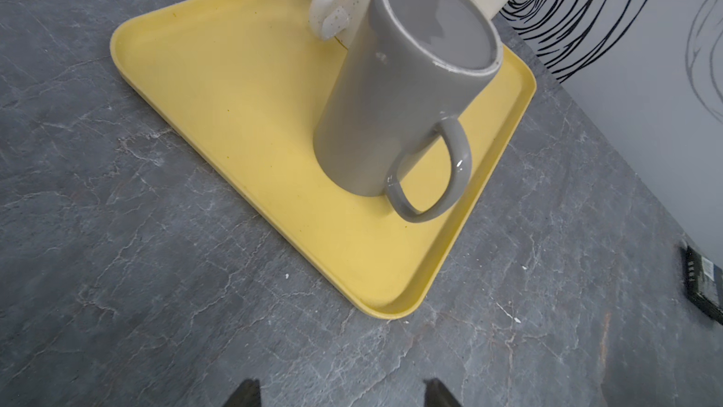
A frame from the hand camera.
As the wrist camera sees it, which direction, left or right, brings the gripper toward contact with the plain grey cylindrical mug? right
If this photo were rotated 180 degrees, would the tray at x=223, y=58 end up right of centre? yes
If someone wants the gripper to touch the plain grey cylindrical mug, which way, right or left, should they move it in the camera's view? right
